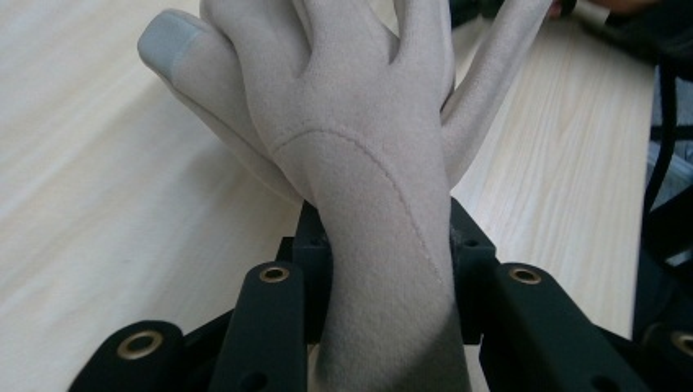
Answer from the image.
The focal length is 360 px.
Where along the depth axis is the point at <151, 296>, counting from the camera?
A. 15.2cm
B. 8.0cm
=> A.
checking depth order, the point at <322, 268> or the point at <643, 167> nearer the camera?
A. the point at <322, 268>
B. the point at <643, 167>
=> A.
What distance is the glove at <360, 164> from the camera at?
A. 18.2cm
B. 8.5cm
C. 38.8cm
=> B.
